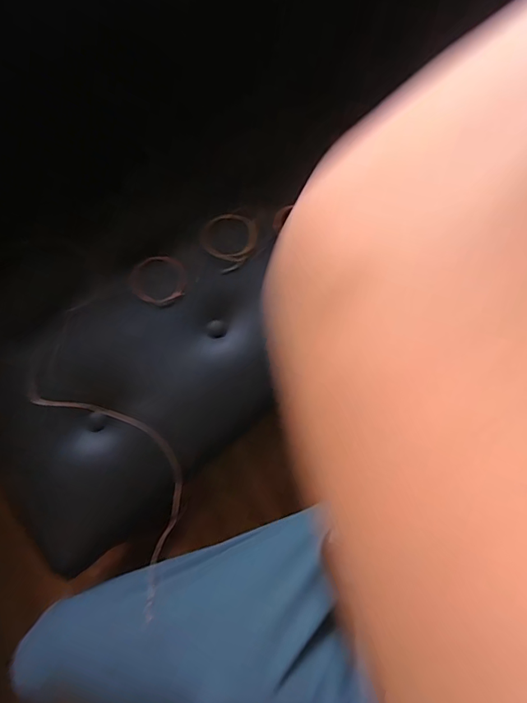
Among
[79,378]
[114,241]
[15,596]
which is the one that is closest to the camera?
[79,378]

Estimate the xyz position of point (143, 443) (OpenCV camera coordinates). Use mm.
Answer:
(-133, 102, 489)

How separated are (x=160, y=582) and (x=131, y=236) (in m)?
0.39

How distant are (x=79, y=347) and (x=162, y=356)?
8.6cm

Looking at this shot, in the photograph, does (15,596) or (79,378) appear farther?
(15,596)

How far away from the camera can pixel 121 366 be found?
0.47m

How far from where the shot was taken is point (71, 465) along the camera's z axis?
0.47 m

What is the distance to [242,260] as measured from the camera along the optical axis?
0.50 metres

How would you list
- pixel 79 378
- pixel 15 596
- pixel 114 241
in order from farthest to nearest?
pixel 15 596
pixel 114 241
pixel 79 378

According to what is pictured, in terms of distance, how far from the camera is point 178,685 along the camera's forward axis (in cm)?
37.4

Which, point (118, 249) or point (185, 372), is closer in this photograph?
point (185, 372)

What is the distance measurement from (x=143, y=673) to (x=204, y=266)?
393mm

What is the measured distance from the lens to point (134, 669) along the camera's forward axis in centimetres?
37.7

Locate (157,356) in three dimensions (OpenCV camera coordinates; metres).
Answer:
(-0.117, 0.005, 0.484)

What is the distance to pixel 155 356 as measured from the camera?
0.48 meters

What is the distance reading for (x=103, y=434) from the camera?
1.565ft

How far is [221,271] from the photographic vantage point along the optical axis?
0.50 metres

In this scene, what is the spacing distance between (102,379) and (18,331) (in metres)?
0.14

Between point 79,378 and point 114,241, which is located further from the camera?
point 114,241

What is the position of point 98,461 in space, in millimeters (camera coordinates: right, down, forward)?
(-178, 119, 475)

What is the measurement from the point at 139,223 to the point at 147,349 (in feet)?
0.53

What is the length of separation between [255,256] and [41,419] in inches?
11.39

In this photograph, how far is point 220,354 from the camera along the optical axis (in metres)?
0.49
